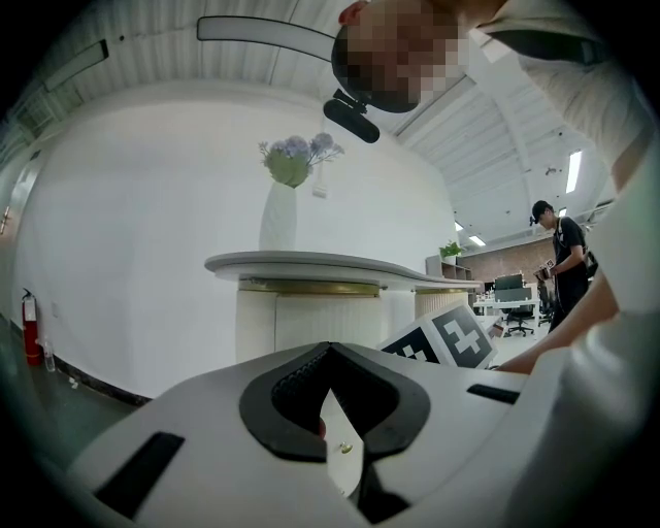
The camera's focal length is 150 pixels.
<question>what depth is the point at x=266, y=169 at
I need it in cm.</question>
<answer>about 79.7cm</answer>
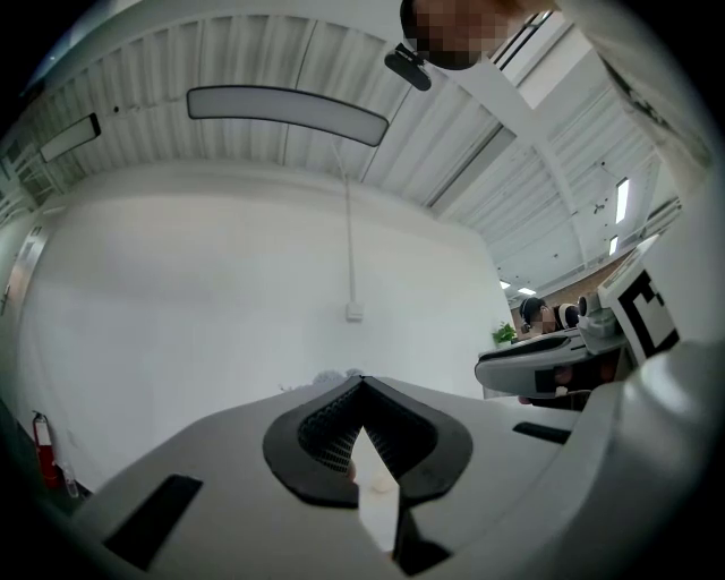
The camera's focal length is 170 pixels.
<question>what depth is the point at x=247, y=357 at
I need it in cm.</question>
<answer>about 63.6cm</answer>
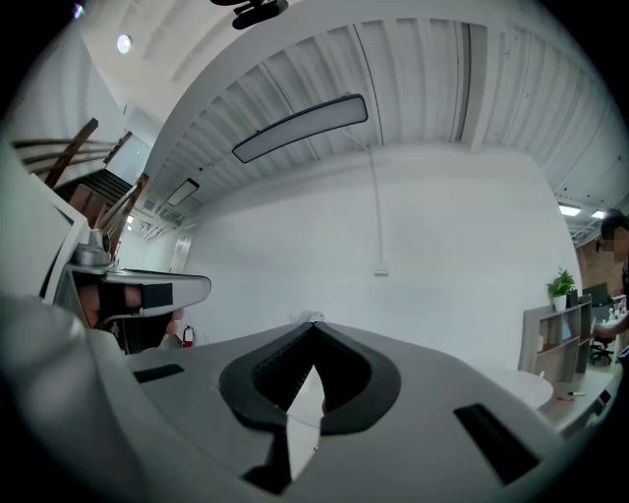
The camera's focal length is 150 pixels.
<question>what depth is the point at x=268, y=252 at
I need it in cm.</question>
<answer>about 135.9cm</answer>
